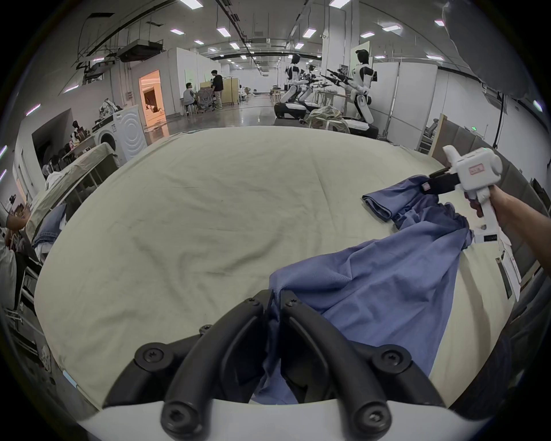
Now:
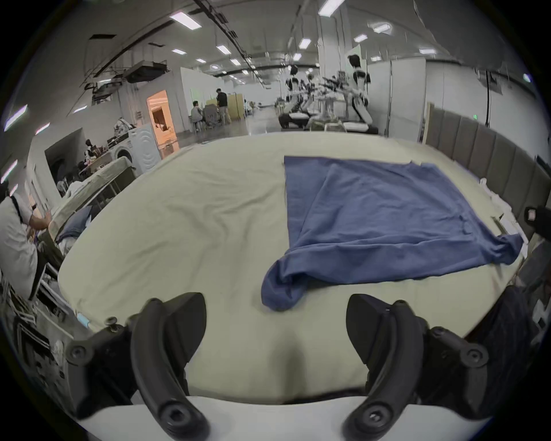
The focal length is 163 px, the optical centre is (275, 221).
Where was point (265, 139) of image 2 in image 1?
[260, 136]
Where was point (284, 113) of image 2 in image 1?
[280, 103]
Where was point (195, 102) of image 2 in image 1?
[188, 84]
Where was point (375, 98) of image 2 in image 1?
[377, 96]
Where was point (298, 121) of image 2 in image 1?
[295, 112]
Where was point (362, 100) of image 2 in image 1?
[365, 98]
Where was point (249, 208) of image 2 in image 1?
[241, 270]
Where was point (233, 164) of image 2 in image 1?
[220, 174]
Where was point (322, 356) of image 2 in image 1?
out of view
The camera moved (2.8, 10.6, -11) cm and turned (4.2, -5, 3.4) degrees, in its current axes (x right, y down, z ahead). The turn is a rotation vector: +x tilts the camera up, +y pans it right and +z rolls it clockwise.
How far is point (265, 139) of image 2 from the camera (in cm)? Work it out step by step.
Match in image 1: (260, 136)
Lens distortion: too large to triangulate
Depth ≈ 78.4 cm
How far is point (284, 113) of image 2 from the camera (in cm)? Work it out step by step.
Match in image 1: (280, 103)
Lens distortion: too large to triangulate
Depth ≈ 333.8 cm
